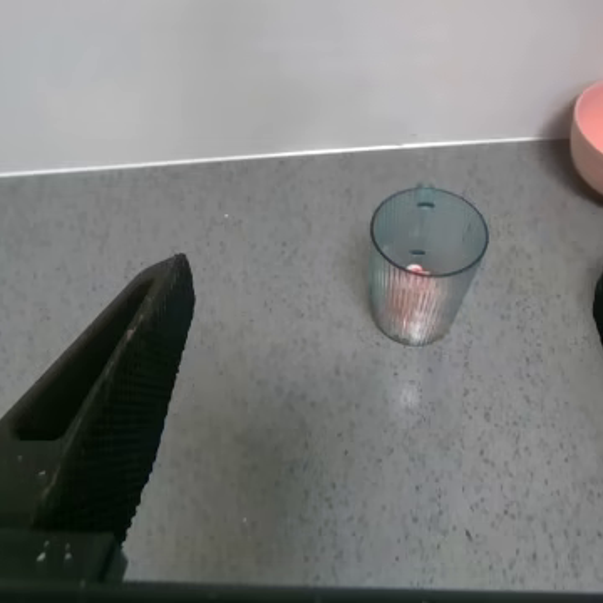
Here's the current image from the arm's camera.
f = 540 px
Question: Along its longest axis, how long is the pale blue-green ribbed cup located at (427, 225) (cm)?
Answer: 12.1

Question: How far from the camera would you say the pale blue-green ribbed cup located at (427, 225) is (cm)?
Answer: 43.8

